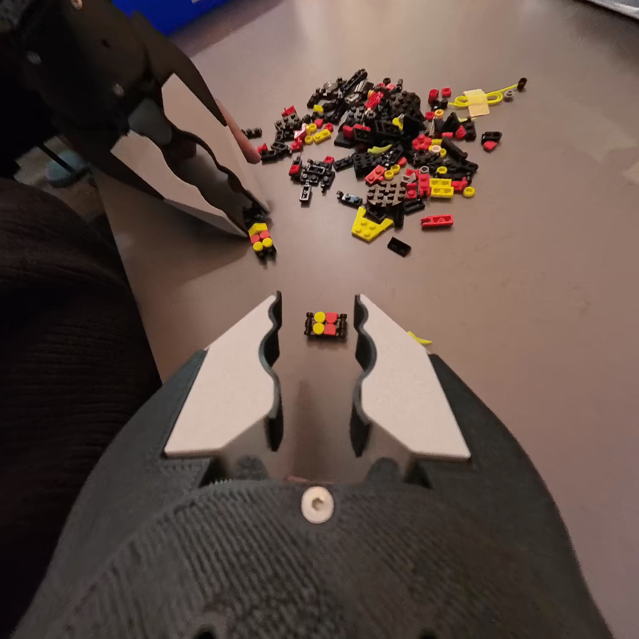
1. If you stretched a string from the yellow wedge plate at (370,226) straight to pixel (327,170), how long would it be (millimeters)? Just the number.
72
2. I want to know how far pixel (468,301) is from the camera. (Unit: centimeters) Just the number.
18.3
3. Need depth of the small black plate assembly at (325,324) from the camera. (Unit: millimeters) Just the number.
189
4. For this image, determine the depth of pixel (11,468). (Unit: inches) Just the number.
5.2
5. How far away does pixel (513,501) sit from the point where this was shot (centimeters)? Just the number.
5.4
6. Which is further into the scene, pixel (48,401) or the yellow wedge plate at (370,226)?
yellow wedge plate at (370,226)
